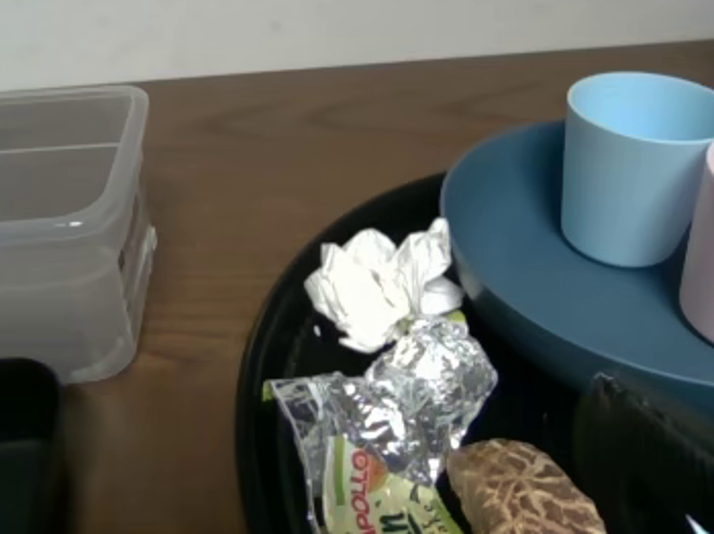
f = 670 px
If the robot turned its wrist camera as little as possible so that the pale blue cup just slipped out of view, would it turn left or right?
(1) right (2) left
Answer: 2
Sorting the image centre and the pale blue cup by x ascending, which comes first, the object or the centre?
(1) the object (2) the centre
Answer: 2
